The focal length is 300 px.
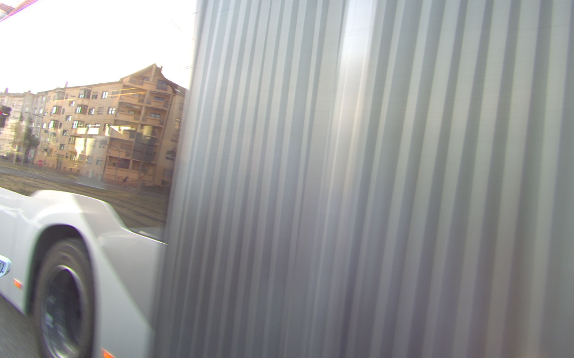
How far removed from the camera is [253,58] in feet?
3.91

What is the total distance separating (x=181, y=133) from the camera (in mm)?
1227

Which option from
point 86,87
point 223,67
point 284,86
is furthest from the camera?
point 86,87

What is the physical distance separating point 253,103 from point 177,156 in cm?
41

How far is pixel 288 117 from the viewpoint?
1.29 m

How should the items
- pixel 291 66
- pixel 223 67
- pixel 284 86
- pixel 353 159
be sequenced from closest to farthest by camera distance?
1. pixel 353 159
2. pixel 291 66
3. pixel 284 86
4. pixel 223 67

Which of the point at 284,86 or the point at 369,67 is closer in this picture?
the point at 369,67

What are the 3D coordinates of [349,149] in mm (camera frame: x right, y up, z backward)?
(222, 130, -1071)

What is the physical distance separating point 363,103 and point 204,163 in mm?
751

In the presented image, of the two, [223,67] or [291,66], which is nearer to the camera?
[291,66]

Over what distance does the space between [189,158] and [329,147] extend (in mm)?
615

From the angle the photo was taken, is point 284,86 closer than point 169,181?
Yes

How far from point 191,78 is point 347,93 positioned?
0.71 m

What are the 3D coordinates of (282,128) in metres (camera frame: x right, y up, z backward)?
(-0.02, 0.22, -1.14)

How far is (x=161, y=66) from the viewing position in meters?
1.55

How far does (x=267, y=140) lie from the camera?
4.39 ft

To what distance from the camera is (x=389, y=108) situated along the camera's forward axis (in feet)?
3.28

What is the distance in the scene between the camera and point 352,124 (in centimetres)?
106

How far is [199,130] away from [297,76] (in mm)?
507

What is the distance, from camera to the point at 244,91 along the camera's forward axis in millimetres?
1253

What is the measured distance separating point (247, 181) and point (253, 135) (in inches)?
8.1

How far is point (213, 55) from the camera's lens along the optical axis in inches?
48.6

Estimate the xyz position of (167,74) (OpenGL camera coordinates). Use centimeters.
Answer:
(-61, 55, -149)
